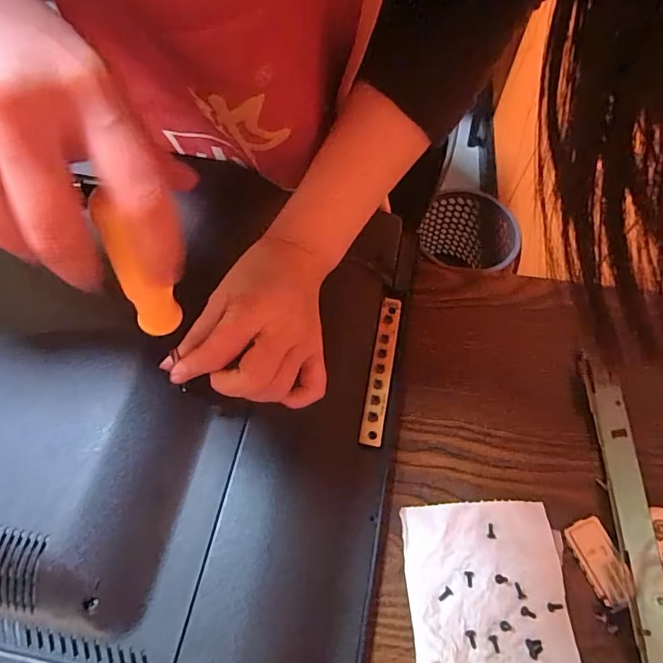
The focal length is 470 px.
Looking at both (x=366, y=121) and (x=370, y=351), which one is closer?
(x=366, y=121)

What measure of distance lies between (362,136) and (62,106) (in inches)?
7.06

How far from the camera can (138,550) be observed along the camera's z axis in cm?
26.4

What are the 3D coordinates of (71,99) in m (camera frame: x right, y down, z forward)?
(-0.077, -0.069, 0.142)

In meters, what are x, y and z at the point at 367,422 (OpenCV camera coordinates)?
(0.026, 0.066, 0.339)

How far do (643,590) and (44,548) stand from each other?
35.0 cm

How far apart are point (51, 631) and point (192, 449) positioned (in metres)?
0.115

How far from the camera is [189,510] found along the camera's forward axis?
281 millimetres

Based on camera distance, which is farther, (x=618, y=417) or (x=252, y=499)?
(x=618, y=417)

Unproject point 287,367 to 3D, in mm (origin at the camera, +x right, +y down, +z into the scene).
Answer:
(-25, 20, 263)

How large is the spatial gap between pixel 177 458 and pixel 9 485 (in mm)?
88

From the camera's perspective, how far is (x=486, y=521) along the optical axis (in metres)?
0.318

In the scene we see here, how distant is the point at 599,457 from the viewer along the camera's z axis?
0.338 meters

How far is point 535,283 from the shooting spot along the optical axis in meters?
0.411

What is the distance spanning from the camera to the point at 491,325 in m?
0.398

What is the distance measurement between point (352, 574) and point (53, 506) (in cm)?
17.7

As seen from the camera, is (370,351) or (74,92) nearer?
(74,92)

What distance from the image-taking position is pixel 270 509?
0.963 ft

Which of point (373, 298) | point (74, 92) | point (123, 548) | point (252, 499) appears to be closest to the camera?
point (74, 92)

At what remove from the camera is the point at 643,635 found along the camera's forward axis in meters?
0.279

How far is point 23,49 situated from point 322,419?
256 millimetres

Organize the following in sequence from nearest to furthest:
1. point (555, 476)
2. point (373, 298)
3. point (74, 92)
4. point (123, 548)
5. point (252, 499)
point (74, 92)
point (123, 548)
point (252, 499)
point (555, 476)
point (373, 298)

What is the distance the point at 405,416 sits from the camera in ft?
1.172
